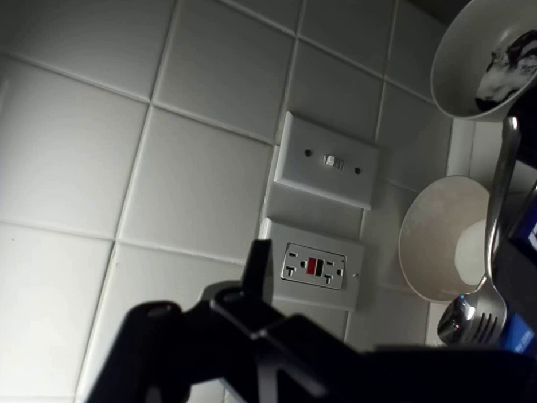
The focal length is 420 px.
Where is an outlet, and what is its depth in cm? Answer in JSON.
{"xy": [312, 266], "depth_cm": 39.6}
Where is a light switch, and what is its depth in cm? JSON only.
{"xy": [327, 161], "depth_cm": 40.8}
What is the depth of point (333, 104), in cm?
42.7
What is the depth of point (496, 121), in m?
0.416
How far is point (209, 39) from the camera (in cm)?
36.7
